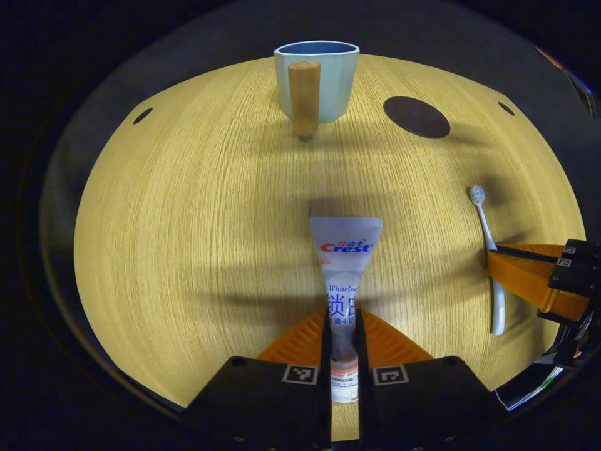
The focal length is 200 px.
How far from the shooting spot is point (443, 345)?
0.137 m

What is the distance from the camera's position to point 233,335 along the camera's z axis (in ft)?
0.551

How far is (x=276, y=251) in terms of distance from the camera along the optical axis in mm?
184

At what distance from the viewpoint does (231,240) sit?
0.628 feet

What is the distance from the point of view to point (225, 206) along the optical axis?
0.660ft

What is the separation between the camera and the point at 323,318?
11.1 centimetres

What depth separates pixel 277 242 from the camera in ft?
0.610
